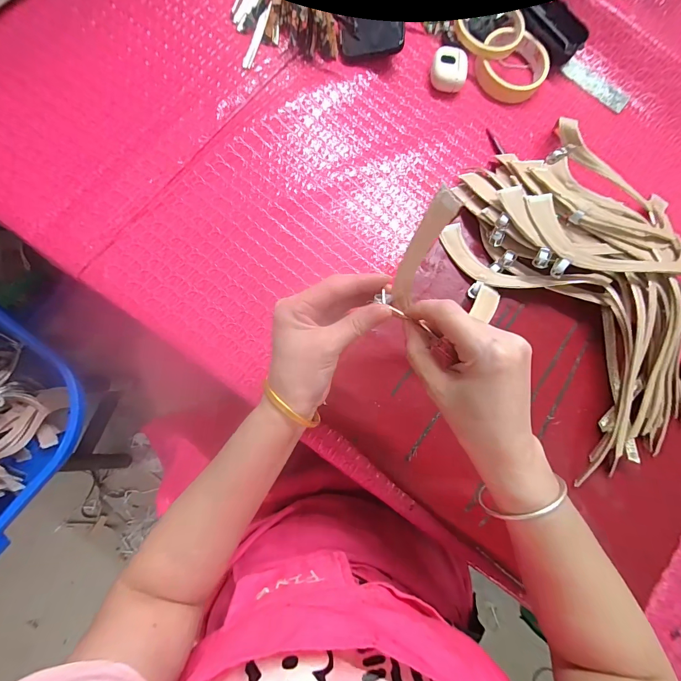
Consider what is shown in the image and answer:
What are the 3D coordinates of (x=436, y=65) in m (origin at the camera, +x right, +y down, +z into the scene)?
(0.120, -0.342, 0.402)

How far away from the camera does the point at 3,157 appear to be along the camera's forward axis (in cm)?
34.3

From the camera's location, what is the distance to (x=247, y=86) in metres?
0.387

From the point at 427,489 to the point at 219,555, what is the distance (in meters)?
0.193

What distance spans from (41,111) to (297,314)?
40.4 centimetres

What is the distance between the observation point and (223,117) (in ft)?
1.243

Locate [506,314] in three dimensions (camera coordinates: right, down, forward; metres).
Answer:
(0.183, -0.029, 0.357)

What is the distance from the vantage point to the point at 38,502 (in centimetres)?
96.7

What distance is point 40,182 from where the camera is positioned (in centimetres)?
34.5

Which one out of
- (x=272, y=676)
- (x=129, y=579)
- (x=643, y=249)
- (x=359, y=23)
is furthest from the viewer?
(x=359, y=23)

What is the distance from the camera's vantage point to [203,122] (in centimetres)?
37.5

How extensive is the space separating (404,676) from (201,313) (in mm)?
329

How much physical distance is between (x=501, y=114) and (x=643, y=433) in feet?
1.377

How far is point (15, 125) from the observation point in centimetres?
35.1

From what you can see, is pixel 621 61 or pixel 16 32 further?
pixel 621 61

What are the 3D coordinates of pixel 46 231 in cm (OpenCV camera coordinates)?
(-30.4, -11.3, 33.5)

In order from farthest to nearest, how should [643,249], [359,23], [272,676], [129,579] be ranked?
[359,23]
[643,249]
[129,579]
[272,676]

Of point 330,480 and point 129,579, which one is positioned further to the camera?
point 330,480

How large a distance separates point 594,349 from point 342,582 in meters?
0.352

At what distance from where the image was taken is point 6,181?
1.116ft

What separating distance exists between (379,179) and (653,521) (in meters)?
0.483

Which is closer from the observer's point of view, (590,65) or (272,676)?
(272,676)

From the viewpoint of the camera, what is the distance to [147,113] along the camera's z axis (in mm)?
370
